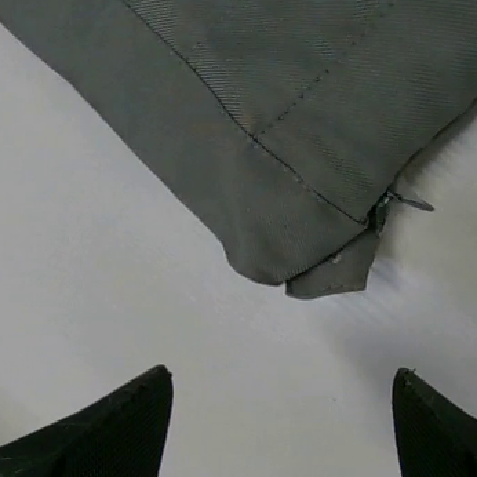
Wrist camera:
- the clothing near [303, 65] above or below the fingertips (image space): above
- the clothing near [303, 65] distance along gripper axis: 8cm
